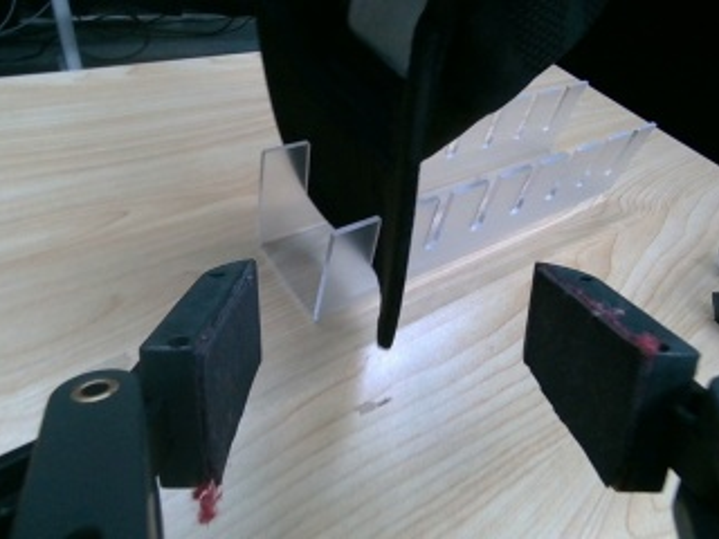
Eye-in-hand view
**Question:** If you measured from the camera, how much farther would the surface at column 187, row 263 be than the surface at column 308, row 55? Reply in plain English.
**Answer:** The depth gap between the surface at column 308, row 55 and the farther surface at column 187, row 263 is 4.1 cm.

